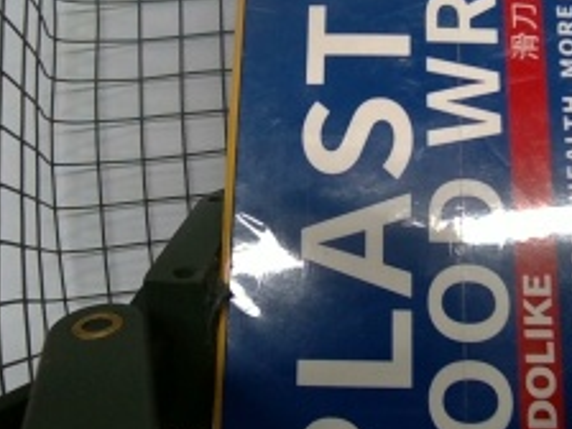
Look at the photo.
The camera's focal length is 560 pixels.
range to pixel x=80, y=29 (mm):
193
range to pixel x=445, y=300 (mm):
63
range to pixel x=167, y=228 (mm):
181
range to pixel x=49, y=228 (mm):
183
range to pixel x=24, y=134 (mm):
180
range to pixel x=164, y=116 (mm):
186
